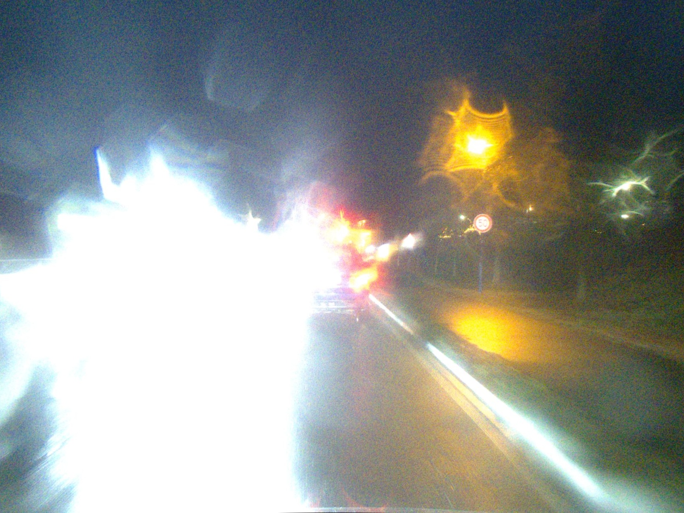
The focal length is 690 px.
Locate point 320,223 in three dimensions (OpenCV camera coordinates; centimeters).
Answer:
(-43, -63, 1377)

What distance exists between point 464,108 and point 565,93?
10.9 feet

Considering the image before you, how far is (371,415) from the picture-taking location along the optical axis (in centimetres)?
669

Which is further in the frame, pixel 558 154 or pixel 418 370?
pixel 558 154

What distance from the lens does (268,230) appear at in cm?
1366

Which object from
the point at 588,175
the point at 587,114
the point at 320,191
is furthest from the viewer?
the point at 588,175

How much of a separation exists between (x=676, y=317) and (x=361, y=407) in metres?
12.0

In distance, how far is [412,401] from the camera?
23.9 feet

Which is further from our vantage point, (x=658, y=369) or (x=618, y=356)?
(x=618, y=356)

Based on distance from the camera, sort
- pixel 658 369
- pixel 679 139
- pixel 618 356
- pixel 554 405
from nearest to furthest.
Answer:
pixel 554 405 → pixel 658 369 → pixel 618 356 → pixel 679 139

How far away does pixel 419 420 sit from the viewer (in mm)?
6513

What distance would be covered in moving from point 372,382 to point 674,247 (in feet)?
64.7

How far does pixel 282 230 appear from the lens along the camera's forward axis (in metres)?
13.7

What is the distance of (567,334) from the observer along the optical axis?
39.8ft

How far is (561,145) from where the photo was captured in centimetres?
2189

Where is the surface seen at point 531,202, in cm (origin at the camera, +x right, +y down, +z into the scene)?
(631, -170, 2306)

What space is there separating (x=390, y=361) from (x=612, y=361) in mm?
2972

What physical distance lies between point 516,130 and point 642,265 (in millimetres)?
6631

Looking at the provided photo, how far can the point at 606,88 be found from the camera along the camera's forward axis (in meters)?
21.3

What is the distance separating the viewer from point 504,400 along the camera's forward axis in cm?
690

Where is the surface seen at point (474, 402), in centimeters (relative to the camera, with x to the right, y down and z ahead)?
(139, 146, 729)

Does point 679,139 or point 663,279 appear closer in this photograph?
point 679,139

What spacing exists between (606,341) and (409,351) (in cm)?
342
